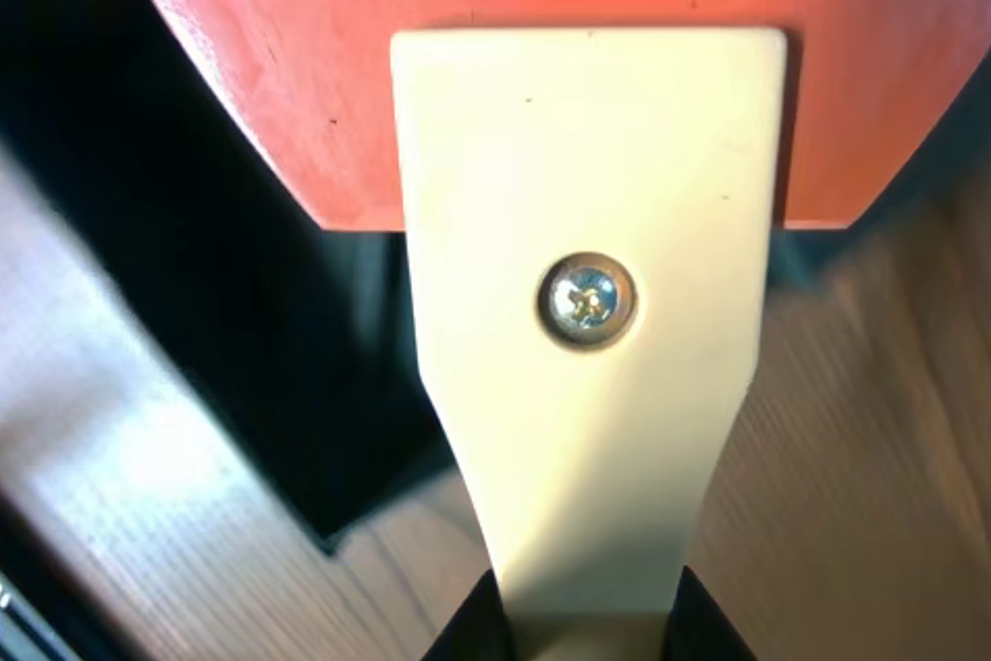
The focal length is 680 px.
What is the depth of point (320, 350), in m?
0.29
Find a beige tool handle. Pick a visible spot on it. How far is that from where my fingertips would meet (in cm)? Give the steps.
Where the fingertips would meet: pixel (578, 618), depth ~ 9.5 cm
Beige tool handle: pixel (588, 136), depth ~ 5.6 cm
Forward = object depth - fingertip depth = 5.6 - 9.5 = -3.9 cm
Right of the fingertips ~ 0.1 cm
Down from the fingertips ~ -5.4 cm
Distance = sqrt(forward**2 + right**2 + down**2) = sqrt((-3.9)**2 + 0.1**2 + (-5.4)**2) = 6.7 cm
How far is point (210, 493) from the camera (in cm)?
31.5
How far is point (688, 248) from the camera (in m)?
0.06
